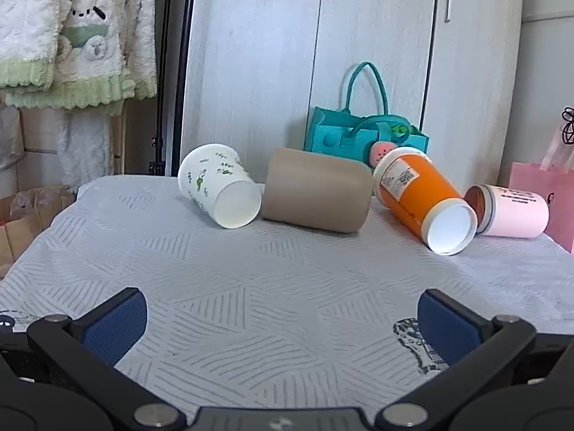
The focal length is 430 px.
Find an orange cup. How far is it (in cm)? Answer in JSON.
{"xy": [409, 187], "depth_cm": 43.8}
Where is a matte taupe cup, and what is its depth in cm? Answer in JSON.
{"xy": [321, 192], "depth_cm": 40.3}
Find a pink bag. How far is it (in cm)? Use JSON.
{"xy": [567, 189], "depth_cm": 87.2}
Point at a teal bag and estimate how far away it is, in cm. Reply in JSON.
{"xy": [340, 133], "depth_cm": 94.6}
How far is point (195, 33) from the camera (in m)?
1.013
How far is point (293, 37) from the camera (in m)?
1.056
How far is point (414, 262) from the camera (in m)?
0.377
